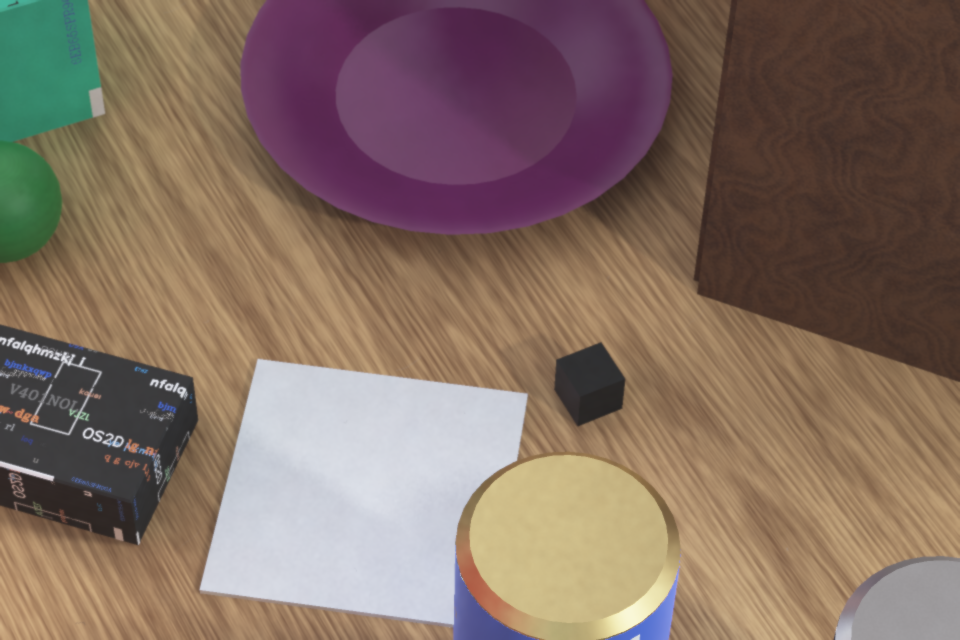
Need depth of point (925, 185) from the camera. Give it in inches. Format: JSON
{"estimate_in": 33.3}
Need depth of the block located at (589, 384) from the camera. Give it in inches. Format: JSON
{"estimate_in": 35.1}
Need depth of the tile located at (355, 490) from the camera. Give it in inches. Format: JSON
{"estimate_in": 34.7}
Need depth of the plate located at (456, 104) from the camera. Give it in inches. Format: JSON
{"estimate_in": 39.1}
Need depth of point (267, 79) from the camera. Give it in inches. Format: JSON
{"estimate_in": 38.7}
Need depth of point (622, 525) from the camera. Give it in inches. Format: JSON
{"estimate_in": 28.8}
